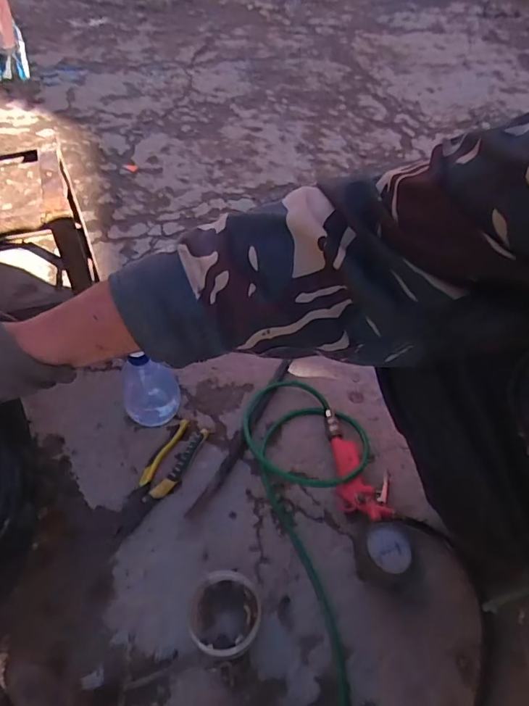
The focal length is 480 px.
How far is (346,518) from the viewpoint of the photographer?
64.1 cm

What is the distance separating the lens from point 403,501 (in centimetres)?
66.7

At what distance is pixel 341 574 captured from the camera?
60.7 centimetres

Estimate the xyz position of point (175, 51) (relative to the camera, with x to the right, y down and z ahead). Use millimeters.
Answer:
(-312, -1058, 1694)

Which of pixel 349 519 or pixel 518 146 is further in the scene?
pixel 349 519

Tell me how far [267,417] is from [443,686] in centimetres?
39.3

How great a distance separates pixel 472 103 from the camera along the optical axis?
4.759ft

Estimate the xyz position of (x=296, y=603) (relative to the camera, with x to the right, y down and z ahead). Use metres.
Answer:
(0.038, 0.300, 0.577)

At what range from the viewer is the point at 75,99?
1.42 metres

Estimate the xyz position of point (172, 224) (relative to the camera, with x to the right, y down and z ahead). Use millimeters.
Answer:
(-205, -288, 1080)

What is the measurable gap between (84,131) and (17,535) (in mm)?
1177

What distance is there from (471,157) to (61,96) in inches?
60.57

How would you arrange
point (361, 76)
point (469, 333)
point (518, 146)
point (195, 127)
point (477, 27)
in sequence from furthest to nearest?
point (477, 27)
point (361, 76)
point (195, 127)
point (469, 333)
point (518, 146)

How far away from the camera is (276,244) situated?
340 millimetres

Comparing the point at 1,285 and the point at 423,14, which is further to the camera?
the point at 423,14

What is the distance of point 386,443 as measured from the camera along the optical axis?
71.5 centimetres

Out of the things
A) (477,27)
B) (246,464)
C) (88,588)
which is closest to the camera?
(88,588)

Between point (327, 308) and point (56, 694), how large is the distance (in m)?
0.32

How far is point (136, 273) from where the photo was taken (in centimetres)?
33.6

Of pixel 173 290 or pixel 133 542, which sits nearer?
pixel 173 290

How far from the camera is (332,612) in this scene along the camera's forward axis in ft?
1.87

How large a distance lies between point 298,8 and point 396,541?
220.4cm

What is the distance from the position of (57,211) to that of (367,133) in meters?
1.02
